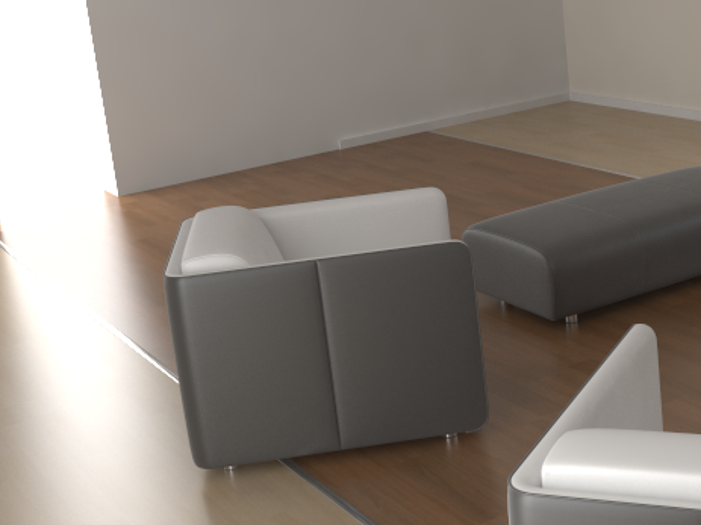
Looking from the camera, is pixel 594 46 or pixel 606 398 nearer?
pixel 606 398

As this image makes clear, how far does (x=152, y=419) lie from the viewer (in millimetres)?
4742

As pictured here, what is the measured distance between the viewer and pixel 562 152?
8.03 m

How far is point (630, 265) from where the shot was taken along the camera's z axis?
199 inches

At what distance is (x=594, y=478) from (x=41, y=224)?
5.92m

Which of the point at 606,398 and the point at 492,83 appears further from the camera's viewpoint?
the point at 492,83

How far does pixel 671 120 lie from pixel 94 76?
3.63 meters

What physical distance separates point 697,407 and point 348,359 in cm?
112

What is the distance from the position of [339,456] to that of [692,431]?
1091 millimetres

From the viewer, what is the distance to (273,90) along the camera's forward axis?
8627 mm

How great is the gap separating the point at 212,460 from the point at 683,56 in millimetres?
5373

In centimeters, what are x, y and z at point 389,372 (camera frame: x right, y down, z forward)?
(12, 33, 408)

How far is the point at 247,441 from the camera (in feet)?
13.5

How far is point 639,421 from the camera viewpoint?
9.82 feet

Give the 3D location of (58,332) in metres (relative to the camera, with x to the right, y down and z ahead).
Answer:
(-1.22, 0.29, 5.84)

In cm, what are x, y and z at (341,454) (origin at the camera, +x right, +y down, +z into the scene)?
(-2, 60, 424)

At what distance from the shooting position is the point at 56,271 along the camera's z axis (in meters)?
6.80

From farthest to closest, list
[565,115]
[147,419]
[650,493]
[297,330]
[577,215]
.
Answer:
[565,115]
[577,215]
[147,419]
[297,330]
[650,493]

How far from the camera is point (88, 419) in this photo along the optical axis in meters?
4.82

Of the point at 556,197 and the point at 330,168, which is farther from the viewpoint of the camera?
the point at 330,168

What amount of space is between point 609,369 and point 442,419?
1324 millimetres

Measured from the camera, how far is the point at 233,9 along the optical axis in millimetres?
8402

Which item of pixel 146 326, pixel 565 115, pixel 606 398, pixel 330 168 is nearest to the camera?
pixel 606 398
